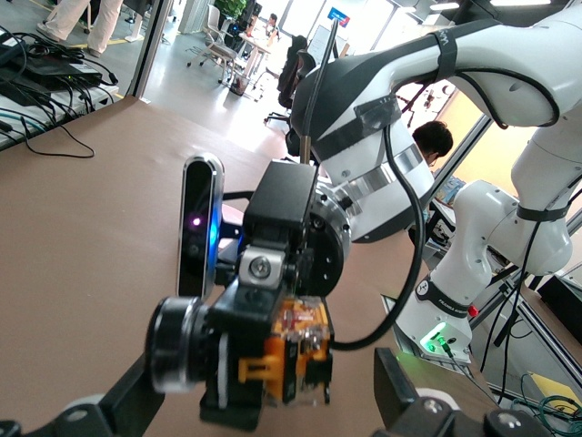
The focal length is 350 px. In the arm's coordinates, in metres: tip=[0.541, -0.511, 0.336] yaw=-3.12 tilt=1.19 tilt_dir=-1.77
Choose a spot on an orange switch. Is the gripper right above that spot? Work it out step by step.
Orange switch: at (289, 350)
Going straight down, the gripper lands at: (271, 355)
Offset right in the picture ~ -0.001 m
Offset up in the picture ~ -0.012 m
Picture right, in the arm's axes = (cos(yaw), sin(yaw)) = (cos(-3.12), sin(-3.12)) = (-1.000, -0.022)
Picture up, in the arm's axes = (-sin(yaw), cos(yaw)) = (0.022, -1.000)
Move = offset right * picture right + offset up * picture up = -0.001 * (-1.000, -0.022) + (-0.012) * (0.022, -1.000) = (0.001, 0.012) m
New position = tip + move = (0.541, -0.511) + (0.001, 0.012) = (0.542, -0.499) m
Length of the move = sqrt(0.001**2 + 0.012**2) = 0.012 m
Lined up (within 0.02 m)? 0.012 < 0.02, so yes
